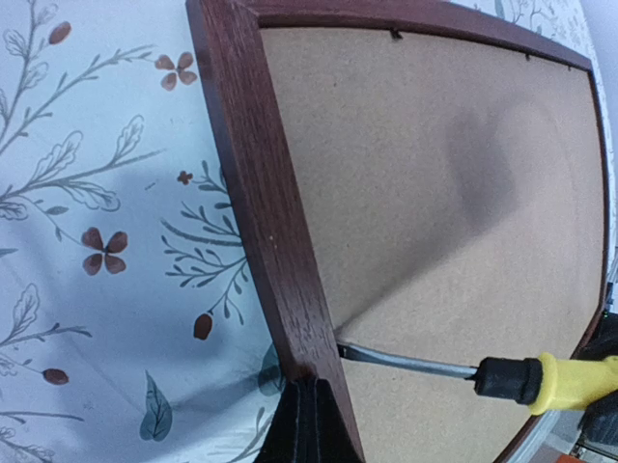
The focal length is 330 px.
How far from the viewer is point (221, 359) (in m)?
0.10

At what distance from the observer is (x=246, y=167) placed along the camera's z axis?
8.3 cm

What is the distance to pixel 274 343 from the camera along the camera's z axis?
100mm

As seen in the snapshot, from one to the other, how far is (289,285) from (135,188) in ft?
0.16

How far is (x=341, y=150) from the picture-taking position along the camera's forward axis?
0.340 feet

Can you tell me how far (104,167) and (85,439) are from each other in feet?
0.28

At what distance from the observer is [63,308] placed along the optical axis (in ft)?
0.23

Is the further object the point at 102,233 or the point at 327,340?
the point at 327,340

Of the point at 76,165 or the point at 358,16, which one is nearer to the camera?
the point at 76,165

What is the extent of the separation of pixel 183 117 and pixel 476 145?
0.13 metres

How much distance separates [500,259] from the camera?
0.16 m

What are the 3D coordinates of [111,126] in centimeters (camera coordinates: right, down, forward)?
(-5.2, -2.7, 7.5)

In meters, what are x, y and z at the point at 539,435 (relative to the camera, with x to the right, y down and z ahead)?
(0.284, 0.254, 0.275)

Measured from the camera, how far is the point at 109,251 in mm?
78

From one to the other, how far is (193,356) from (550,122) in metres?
0.27

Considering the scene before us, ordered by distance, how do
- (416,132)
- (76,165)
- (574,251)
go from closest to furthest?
(76,165), (416,132), (574,251)

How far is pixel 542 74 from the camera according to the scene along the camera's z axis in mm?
184

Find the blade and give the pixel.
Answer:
(406, 362)
